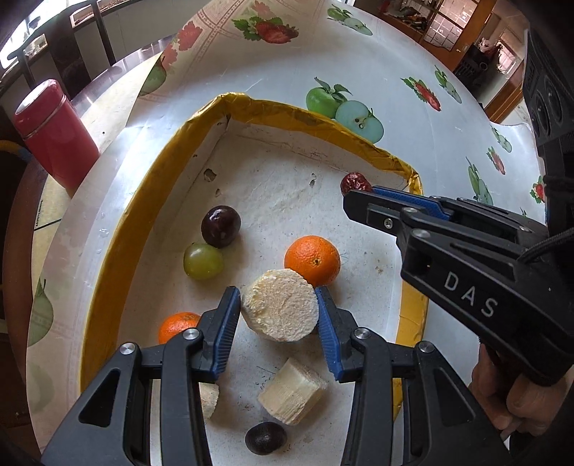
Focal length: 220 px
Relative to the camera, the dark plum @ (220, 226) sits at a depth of thirteen centimetres.
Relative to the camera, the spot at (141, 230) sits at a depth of twelve centimetres.
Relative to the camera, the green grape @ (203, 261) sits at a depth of thirteen centimetres.
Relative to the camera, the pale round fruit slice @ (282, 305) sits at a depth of ten centimetres.
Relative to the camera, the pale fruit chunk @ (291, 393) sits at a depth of ten centimetres.
